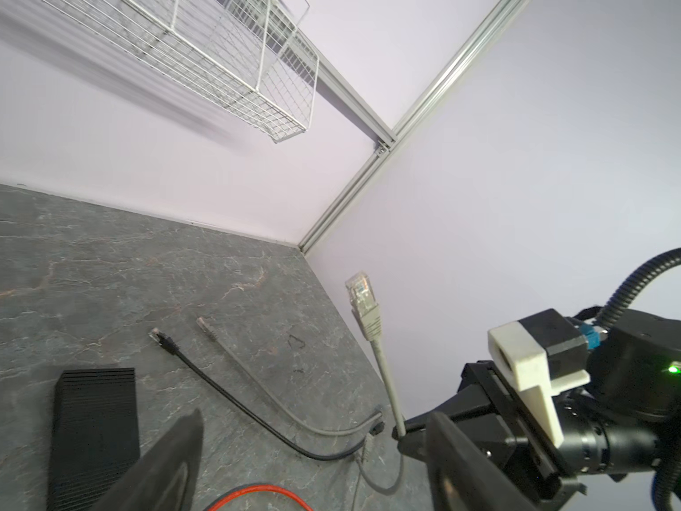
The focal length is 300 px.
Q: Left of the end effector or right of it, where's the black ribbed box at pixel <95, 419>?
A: Left.
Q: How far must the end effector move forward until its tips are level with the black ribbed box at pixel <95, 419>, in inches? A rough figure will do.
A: 5 inches.
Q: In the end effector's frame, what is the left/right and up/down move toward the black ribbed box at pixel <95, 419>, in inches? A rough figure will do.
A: Left: 8 inches / down: 7 inches.
